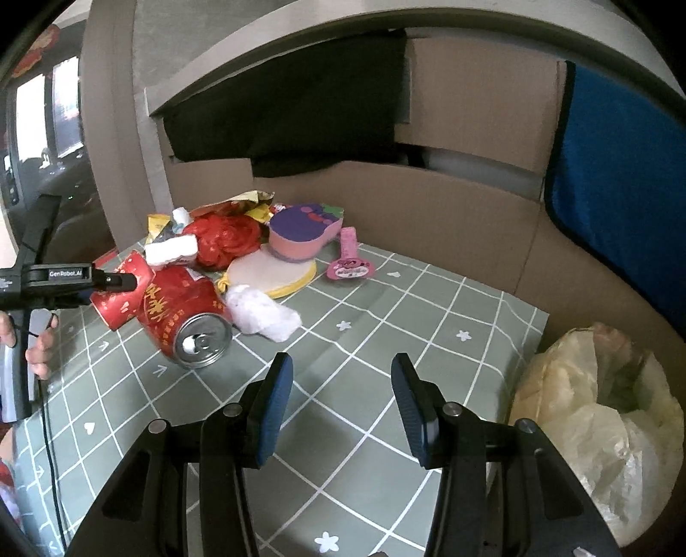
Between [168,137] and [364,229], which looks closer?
[364,229]

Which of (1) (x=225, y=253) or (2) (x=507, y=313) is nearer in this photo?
(2) (x=507, y=313)

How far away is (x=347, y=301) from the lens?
0.259 meters

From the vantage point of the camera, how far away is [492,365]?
0.618 ft

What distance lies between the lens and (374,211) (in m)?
0.320

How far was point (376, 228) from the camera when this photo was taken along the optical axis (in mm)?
333

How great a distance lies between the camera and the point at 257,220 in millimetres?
314

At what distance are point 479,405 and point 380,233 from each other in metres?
0.239

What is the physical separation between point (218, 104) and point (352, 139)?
293 mm

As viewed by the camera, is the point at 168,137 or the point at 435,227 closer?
the point at 435,227

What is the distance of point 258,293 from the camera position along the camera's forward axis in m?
0.224

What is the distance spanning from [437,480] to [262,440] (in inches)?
4.78

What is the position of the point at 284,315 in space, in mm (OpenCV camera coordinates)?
(-48, 22, 220)

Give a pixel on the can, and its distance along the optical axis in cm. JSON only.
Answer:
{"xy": [184, 316], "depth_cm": 16.8}

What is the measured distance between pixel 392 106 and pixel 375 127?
0.107 ft

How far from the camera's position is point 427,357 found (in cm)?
20.1

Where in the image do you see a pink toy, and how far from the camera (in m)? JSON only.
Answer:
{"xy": [350, 262], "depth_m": 0.288}

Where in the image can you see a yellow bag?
[600, 429]

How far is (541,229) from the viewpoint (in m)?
0.206

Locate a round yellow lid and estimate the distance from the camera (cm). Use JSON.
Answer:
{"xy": [275, 279], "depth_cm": 26.7}

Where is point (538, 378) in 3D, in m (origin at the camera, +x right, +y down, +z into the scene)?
(0.149, 0.066, 0.149)
